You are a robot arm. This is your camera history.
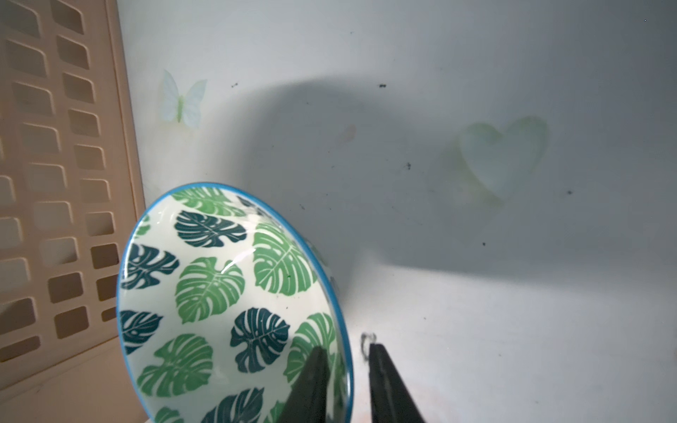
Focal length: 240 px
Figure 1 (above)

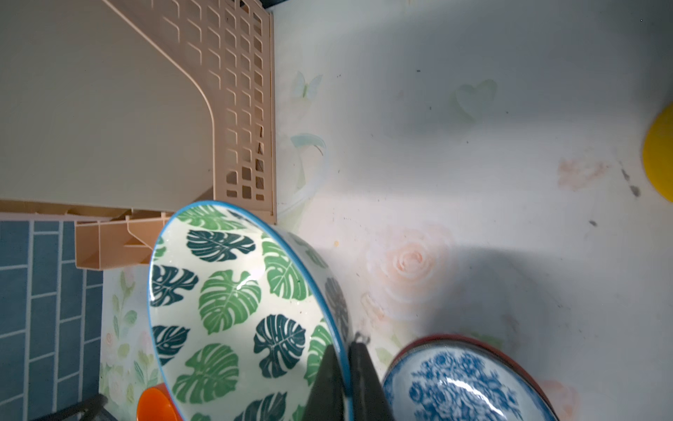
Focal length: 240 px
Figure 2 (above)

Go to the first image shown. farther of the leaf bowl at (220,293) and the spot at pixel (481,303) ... the leaf bowl at (220,293)
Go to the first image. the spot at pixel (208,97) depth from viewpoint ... 0.158 m
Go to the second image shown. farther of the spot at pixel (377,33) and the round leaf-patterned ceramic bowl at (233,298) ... the spot at pixel (377,33)
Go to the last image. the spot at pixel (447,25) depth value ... 0.236 m
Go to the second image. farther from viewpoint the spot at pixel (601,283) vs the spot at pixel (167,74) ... the spot at pixel (167,74)
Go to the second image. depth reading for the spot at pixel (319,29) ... 0.299 m
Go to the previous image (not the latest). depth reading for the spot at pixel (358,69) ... 0.124 m
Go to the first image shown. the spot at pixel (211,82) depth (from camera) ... 0.156 m
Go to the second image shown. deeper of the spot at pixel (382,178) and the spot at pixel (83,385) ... the spot at pixel (83,385)
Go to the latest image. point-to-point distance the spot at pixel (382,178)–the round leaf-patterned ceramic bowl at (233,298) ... 0.182 m
